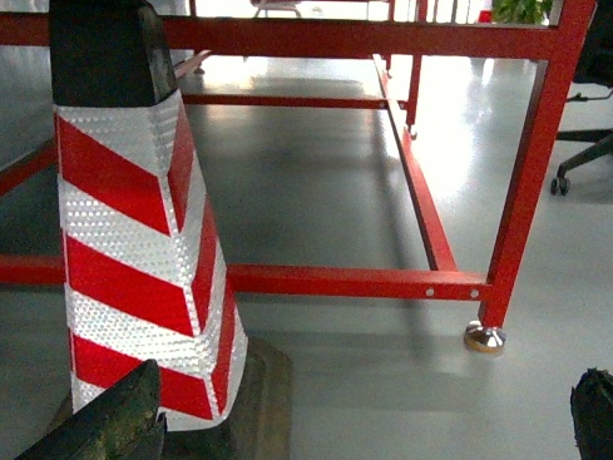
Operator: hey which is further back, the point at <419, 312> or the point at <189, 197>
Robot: I think the point at <419, 312>.
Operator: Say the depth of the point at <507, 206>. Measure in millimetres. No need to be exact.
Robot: The point at <507, 206> sits about 809 millimeters away.
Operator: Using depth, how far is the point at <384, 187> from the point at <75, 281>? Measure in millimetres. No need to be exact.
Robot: 1168 millimeters
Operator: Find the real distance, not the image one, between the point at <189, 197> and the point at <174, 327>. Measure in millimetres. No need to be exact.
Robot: My estimate is 154 millimeters.
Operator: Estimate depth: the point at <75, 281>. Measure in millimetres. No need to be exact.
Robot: That's 567 millimeters.
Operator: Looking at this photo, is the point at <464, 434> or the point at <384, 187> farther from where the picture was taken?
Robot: Looks like the point at <384, 187>.
